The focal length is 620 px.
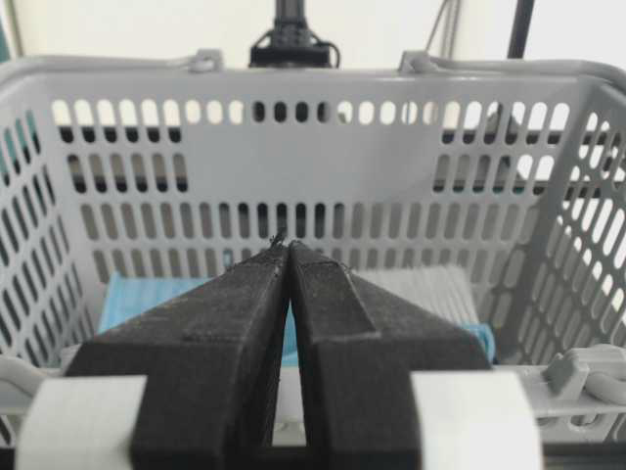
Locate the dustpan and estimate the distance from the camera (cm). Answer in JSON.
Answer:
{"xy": [148, 299], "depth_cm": 49.2}

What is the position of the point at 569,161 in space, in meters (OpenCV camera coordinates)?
(0.209, -0.054, 0.483)

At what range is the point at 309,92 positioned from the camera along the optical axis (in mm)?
455

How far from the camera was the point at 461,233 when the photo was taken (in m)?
0.543

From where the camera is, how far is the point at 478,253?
56.2 cm

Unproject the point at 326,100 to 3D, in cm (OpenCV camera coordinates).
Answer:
(1.8, -9.6, 46.0)

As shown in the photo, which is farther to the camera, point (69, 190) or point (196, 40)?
point (196, 40)

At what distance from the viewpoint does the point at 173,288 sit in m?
0.507

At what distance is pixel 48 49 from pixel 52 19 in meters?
0.058

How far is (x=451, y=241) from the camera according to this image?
548mm

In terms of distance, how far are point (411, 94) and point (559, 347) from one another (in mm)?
225

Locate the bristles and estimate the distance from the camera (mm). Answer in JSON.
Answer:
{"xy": [440, 288], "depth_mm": 503}

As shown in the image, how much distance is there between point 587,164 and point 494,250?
118mm

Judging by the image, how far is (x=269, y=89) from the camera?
45.1 cm

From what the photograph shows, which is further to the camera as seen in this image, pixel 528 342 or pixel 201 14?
pixel 201 14

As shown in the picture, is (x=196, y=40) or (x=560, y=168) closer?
(x=560, y=168)

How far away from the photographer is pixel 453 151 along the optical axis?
50.1cm

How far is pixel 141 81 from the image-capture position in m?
0.446

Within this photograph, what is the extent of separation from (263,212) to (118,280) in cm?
13.1
